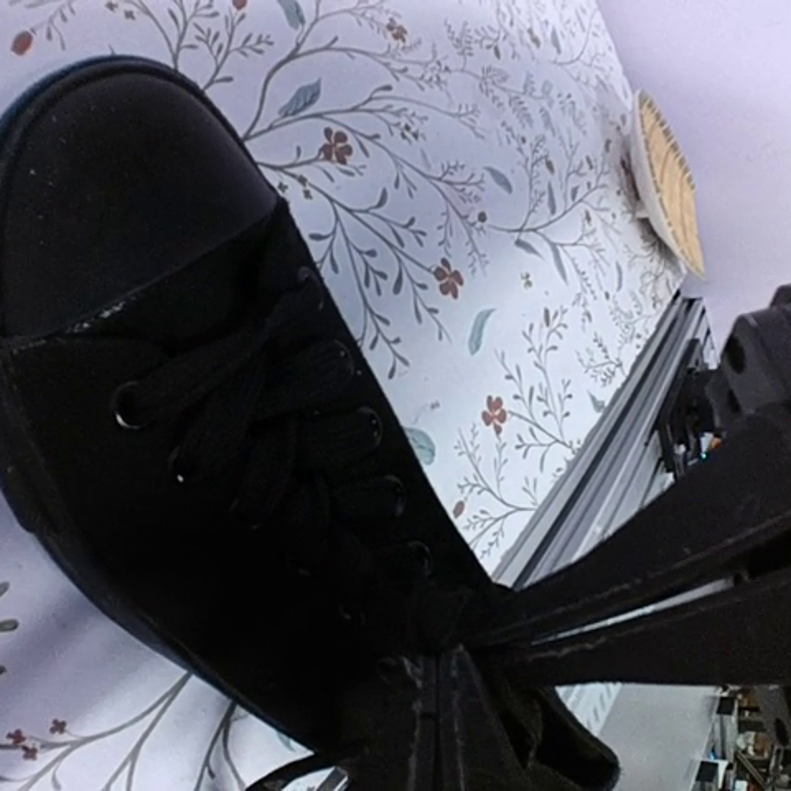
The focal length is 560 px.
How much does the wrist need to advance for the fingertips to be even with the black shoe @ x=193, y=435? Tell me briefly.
2.2 centimetres.
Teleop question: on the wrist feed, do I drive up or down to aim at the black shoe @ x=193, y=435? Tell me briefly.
Camera frame says up.
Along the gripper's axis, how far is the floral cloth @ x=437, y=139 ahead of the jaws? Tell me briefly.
20.4 centimetres from the fingertips.
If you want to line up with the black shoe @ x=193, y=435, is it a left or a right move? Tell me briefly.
From what I can see, left.
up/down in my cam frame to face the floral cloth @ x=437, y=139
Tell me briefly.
That's a move up.
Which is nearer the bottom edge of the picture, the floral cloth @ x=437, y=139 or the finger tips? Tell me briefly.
The finger tips are closer to the bottom edge than the floral cloth @ x=437, y=139.
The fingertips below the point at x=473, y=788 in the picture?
No.
